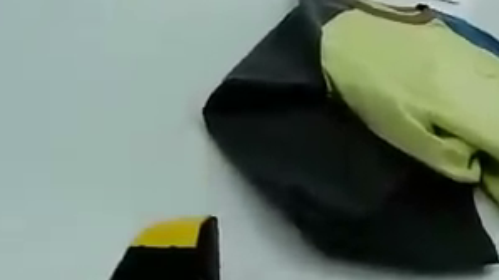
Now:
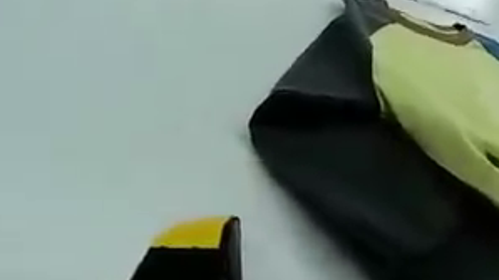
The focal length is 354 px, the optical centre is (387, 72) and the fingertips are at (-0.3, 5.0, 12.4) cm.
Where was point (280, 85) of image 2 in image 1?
[233, 74]
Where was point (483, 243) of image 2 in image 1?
[428, 212]
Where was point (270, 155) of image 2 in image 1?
[222, 139]
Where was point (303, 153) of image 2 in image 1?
[253, 136]
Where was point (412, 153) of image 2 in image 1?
[357, 129]
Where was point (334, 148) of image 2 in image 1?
[281, 129]
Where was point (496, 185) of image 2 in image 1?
[435, 152]
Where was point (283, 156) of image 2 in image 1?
[235, 140]
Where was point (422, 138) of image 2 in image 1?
[365, 114]
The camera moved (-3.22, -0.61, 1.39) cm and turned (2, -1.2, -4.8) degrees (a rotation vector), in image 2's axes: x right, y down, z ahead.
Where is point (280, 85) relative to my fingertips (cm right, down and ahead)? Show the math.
Same point in image 1: (233, 74)
Lens distortion: too large to triangulate
Depth ~ 19.5 cm
Right of the camera ~ -6.1 cm
Down from the camera ~ 0.7 cm
Offset = (right, down, depth) - fingertips = (-6.1, 0.7, 19.5) - (-0.3, 5.0, 12.4) = (-5.8, -4.3, 7.1) cm
If I closed now, would that point be between the fingertips? no
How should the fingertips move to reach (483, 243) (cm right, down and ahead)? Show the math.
Same point in image 1: (428, 212)
Lens distortion: too large to triangulate
Depth ~ 17.2 cm
Right of the camera ~ 5.2 cm
Down from the camera ~ 9.4 cm
Offset = (right, down, depth) - fingertips = (5.2, 9.4, 17.2) - (-0.3, 5.0, 12.4) = (5.5, 4.4, 4.8) cm
If I closed now, would that point be between the fingertips? no
